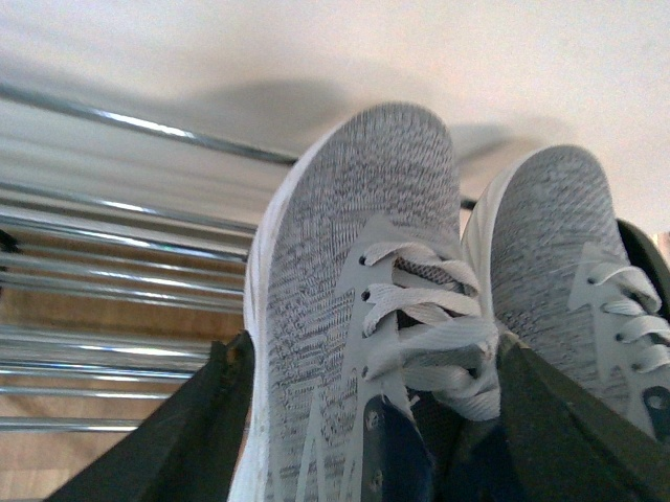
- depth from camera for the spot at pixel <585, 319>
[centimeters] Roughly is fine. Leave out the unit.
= 18
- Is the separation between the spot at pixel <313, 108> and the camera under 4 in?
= No
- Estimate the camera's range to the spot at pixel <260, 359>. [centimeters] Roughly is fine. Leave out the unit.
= 14
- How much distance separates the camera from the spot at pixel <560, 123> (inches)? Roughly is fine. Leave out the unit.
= 10
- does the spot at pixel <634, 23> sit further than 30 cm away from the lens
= No
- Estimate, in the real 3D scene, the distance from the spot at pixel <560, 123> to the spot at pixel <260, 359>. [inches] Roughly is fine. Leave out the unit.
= 9
